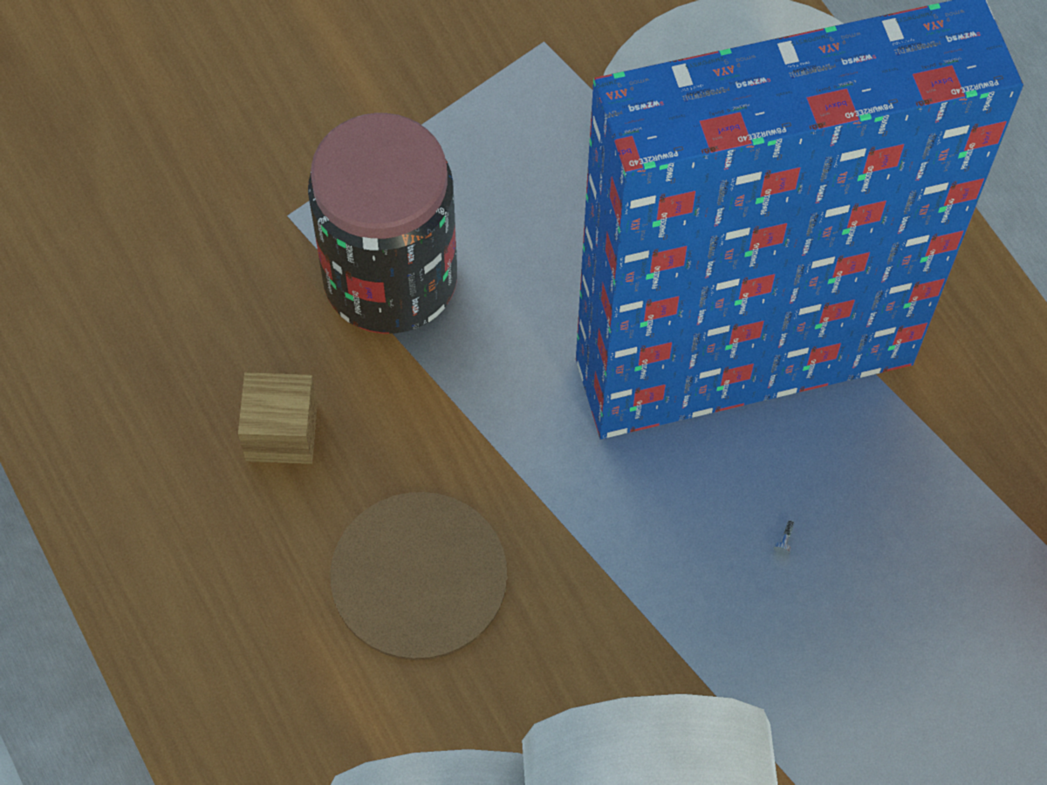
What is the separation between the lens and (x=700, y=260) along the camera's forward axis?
1.036 m

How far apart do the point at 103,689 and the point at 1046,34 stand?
4.361 feet

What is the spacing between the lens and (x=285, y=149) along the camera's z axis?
1.293 meters

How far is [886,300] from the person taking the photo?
1136 millimetres

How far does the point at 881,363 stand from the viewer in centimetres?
121.3

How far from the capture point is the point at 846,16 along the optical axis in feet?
8.086

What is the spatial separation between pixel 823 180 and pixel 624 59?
33.6cm

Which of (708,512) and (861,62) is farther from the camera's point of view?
(708,512)

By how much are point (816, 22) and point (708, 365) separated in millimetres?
289

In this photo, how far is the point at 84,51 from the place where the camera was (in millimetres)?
1324

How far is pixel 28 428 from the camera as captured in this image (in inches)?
47.55

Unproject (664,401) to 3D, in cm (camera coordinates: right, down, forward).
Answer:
(8.1, 0.5, 118.1)

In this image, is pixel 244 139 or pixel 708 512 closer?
pixel 708 512

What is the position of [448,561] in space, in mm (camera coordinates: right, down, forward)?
(-43, 96, 1169)

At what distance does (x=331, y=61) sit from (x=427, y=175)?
0.219 m

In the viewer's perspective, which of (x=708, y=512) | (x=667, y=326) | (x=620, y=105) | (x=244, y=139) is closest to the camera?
(x=620, y=105)

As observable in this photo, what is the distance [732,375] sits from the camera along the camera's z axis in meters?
1.173
